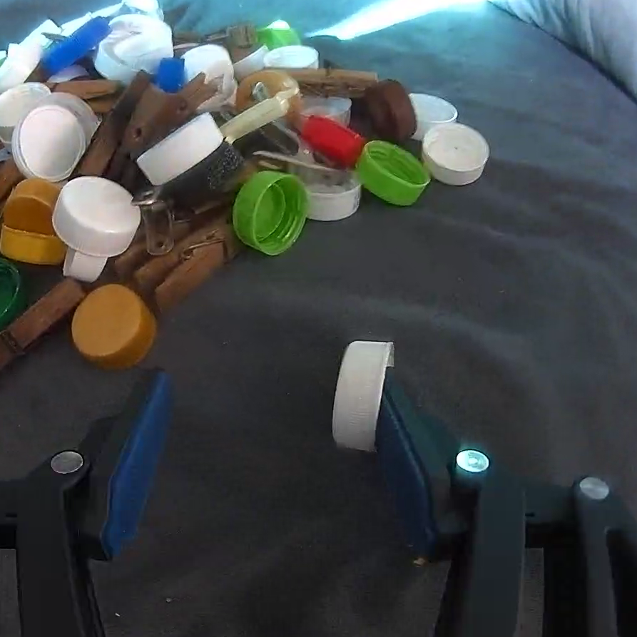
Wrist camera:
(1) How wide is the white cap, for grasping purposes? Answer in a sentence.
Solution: I'd say 11 millimeters.
